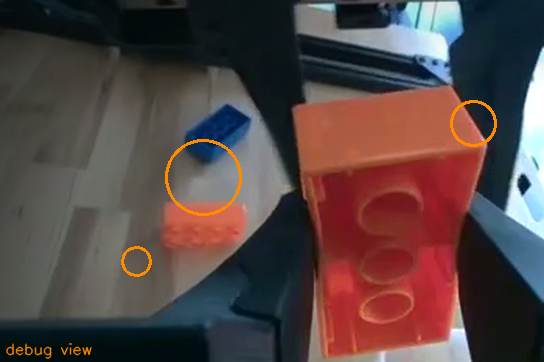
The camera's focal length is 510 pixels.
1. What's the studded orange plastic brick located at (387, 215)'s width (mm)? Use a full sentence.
Side to side, the width of the studded orange plastic brick located at (387, 215) is about 28 mm.
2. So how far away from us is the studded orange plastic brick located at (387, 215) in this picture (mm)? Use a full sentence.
Along the camera's viewing axis, the studded orange plastic brick located at (387, 215) is 91 mm out.
